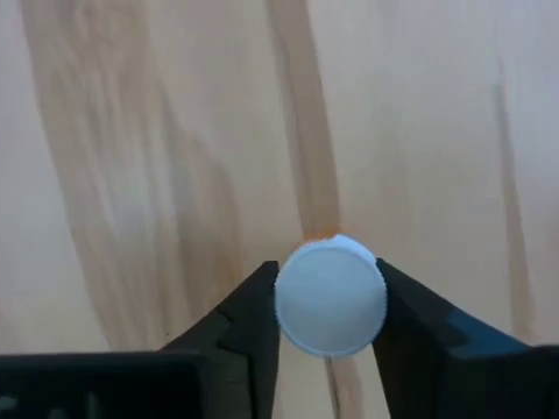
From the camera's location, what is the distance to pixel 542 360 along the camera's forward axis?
0.126 feet

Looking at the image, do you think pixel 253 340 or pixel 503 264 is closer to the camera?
pixel 253 340

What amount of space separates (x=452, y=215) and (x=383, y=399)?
0.078 meters

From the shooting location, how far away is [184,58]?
0.142 m

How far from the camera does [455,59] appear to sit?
146 mm

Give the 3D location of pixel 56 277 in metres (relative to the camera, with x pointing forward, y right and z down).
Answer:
(0.142, -0.084, 0.026)

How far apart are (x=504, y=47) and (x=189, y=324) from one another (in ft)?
0.537

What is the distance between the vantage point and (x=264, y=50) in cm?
14.3

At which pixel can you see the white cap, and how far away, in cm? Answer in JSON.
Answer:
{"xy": [292, 305], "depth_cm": 7.8}

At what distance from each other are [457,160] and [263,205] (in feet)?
0.255

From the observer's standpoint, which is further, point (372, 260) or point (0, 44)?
point (0, 44)

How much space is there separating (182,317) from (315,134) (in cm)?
8.6

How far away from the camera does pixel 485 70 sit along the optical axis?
0.479 ft

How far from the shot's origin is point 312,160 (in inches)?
5.69

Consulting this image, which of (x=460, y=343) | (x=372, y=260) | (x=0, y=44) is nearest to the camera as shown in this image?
(x=460, y=343)

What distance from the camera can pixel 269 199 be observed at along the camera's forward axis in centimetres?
14.4

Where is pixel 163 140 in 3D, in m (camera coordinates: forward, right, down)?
(0.142, -0.044, -0.026)

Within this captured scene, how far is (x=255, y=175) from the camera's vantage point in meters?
0.144
